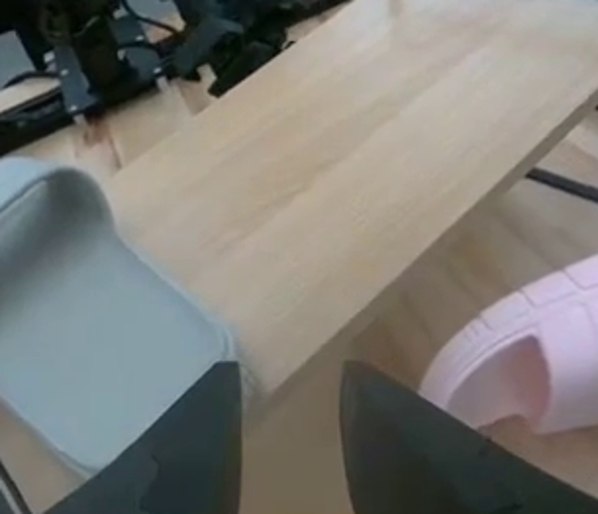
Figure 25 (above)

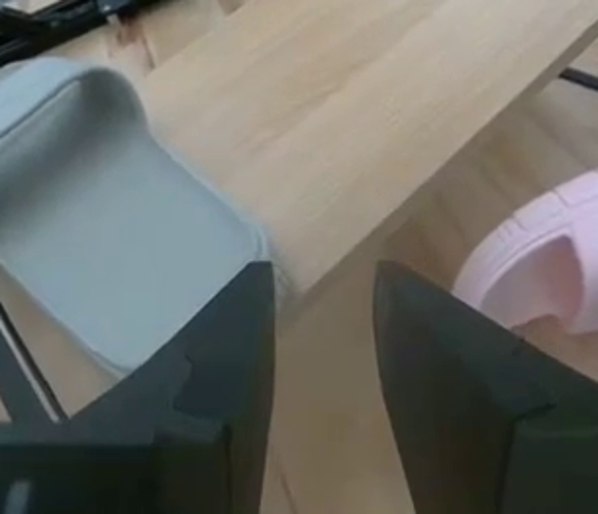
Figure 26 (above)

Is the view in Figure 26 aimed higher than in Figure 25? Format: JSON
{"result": "no"}
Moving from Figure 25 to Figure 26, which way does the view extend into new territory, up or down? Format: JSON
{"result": "down"}
